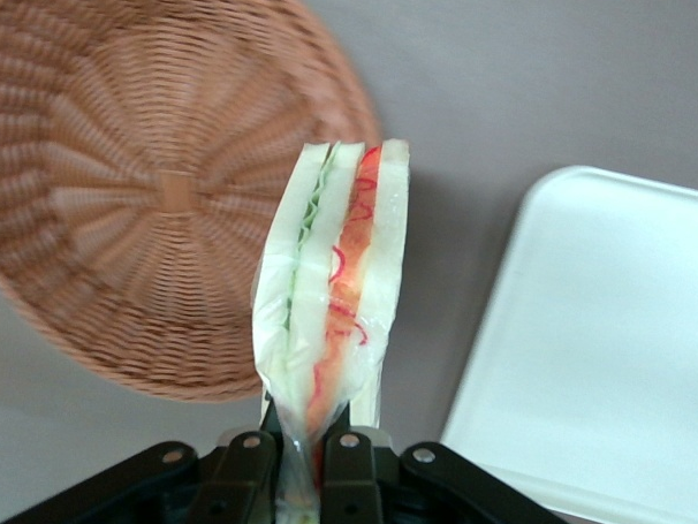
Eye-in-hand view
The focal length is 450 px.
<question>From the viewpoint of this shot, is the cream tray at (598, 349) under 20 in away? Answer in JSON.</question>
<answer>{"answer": true}</answer>
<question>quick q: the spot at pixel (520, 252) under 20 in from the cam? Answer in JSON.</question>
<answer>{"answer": true}</answer>
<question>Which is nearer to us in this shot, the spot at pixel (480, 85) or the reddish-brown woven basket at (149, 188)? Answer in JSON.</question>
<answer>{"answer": "spot at pixel (480, 85)"}</answer>
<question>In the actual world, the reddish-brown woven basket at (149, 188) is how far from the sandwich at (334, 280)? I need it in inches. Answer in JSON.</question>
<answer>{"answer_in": 9.4}</answer>
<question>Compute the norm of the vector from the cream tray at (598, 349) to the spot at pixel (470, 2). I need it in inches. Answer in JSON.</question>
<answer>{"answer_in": 9.8}</answer>
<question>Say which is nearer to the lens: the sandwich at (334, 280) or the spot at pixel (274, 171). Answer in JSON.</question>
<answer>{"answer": "sandwich at (334, 280)"}</answer>
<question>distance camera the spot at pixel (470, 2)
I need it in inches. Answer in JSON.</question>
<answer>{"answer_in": 10.5}</answer>
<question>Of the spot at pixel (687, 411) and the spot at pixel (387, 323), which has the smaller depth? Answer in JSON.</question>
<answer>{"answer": "spot at pixel (387, 323)"}</answer>
